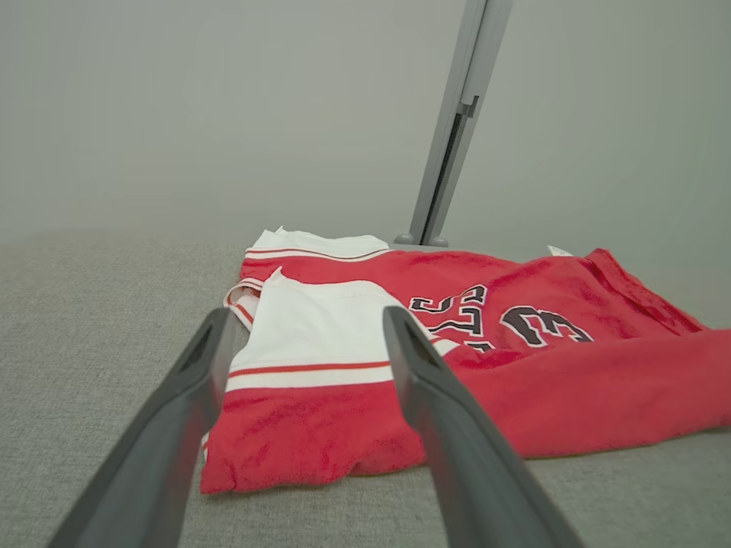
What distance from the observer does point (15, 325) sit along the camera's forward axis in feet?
0.722

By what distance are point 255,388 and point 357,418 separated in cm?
5.1

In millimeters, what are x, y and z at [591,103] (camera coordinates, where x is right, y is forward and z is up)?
(380, 680, 289)

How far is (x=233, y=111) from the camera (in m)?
0.602

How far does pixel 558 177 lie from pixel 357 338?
0.662 m

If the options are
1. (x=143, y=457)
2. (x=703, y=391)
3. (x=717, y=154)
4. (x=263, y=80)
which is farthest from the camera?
(x=717, y=154)

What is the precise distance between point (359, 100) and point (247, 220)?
29.1cm

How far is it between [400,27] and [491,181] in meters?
0.306

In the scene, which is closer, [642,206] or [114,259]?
[114,259]

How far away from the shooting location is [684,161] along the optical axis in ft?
2.471

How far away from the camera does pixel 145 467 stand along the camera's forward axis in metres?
0.056

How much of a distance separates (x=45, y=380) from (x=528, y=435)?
26.9 cm

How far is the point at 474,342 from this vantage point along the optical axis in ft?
0.879

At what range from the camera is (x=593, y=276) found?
39.7 centimetres

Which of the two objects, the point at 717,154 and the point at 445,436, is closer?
the point at 445,436

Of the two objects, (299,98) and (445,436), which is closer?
(445,436)

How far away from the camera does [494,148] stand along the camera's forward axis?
0.698 metres

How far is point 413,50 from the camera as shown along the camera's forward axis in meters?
0.605

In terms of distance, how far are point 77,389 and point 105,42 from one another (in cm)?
58.7

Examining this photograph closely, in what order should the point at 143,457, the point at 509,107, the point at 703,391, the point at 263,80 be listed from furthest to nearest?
the point at 509,107, the point at 263,80, the point at 703,391, the point at 143,457

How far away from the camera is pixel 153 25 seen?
525 millimetres

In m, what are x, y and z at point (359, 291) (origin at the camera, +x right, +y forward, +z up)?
(-0.005, 0.273, -0.014)

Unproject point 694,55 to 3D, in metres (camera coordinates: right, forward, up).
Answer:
(0.540, 0.661, 0.361)
